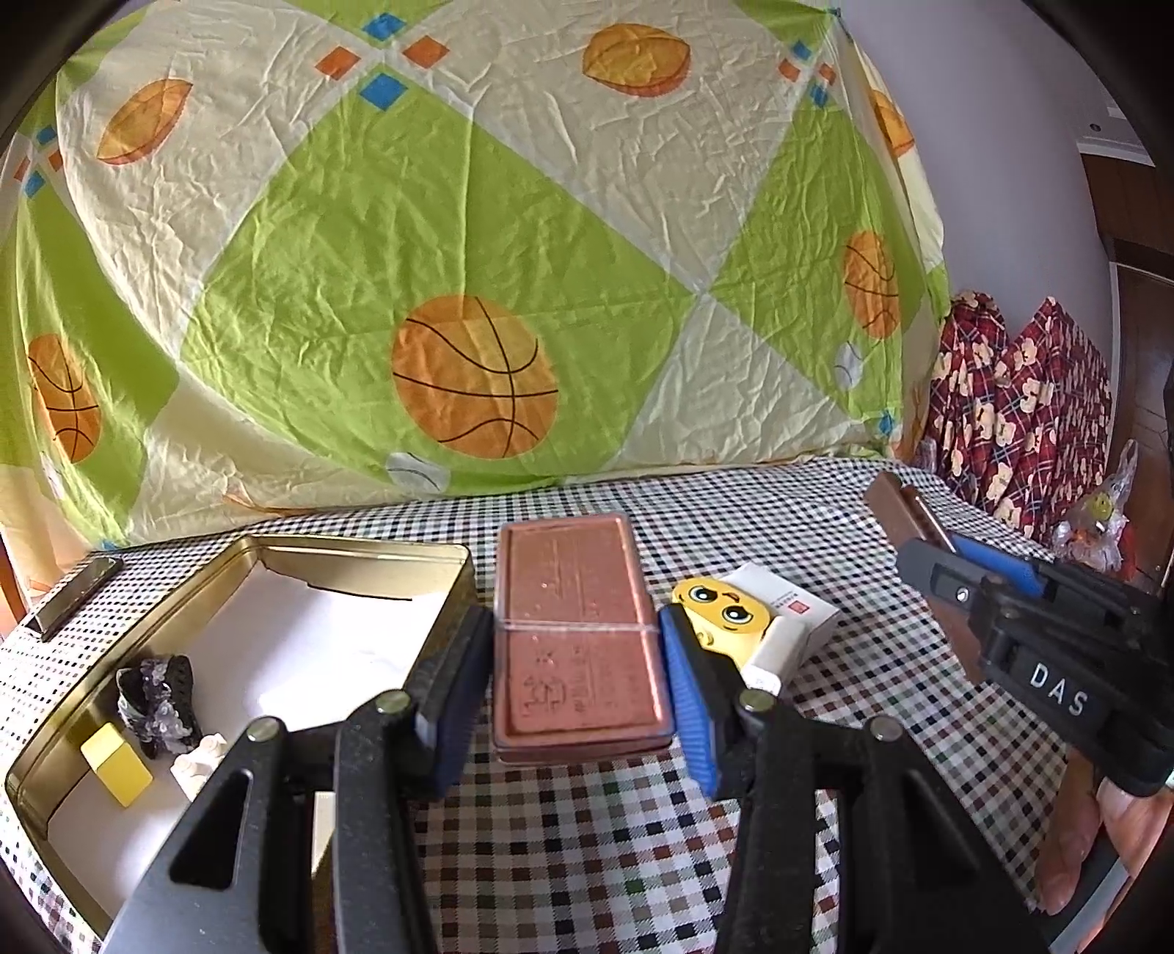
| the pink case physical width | 4.1 centimeters |
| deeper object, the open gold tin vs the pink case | the open gold tin |
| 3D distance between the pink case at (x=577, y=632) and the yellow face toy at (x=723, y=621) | 14.4 centimeters |
